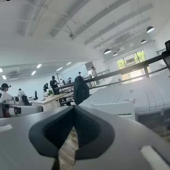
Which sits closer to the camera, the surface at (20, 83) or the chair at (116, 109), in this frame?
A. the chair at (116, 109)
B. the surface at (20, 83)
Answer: A. the chair at (116, 109)
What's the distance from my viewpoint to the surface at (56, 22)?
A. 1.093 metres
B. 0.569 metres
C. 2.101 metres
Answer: C. 2.101 metres
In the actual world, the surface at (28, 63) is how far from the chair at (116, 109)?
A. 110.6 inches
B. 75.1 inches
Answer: A. 110.6 inches
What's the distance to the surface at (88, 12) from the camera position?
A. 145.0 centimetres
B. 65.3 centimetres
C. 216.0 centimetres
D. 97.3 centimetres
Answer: C. 216.0 centimetres
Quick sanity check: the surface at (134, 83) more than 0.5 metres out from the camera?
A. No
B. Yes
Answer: B. Yes
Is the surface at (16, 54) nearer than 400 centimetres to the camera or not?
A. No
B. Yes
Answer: B. Yes
